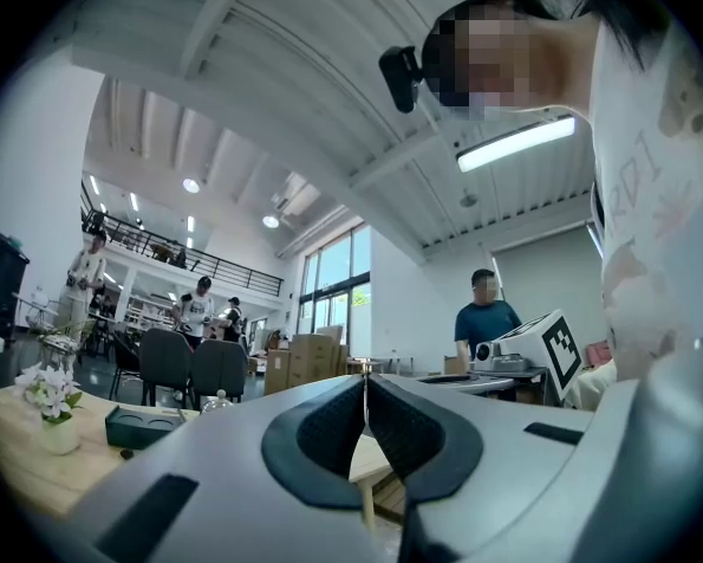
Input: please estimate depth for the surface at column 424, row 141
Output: approximately 132.2 centimetres
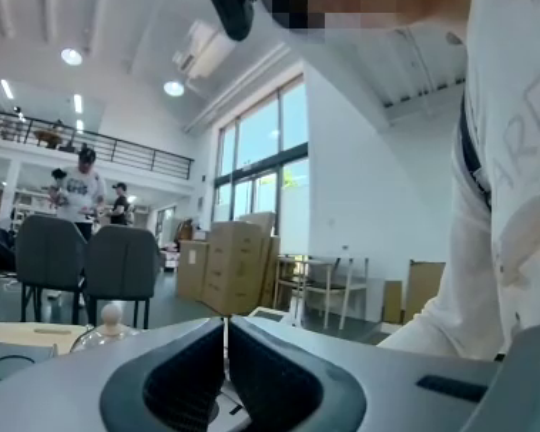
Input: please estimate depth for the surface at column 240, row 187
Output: approximately 541.6 centimetres
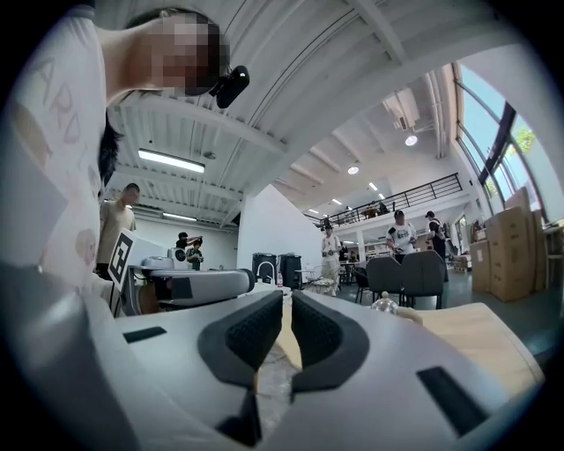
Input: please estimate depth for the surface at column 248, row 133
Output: approximately 159.0 centimetres
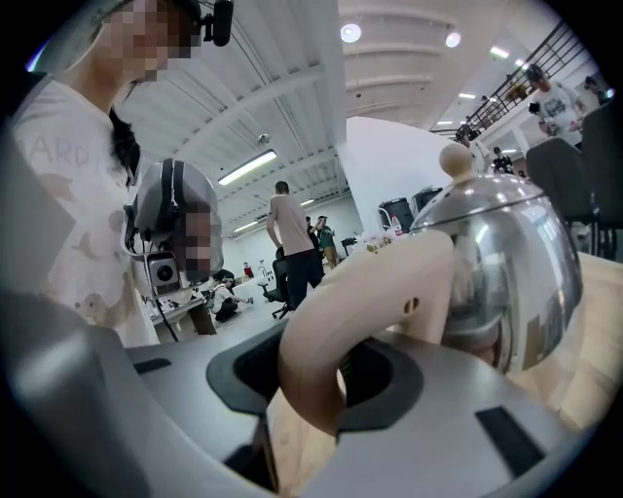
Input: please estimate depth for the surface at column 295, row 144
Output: approximately 247.1 centimetres
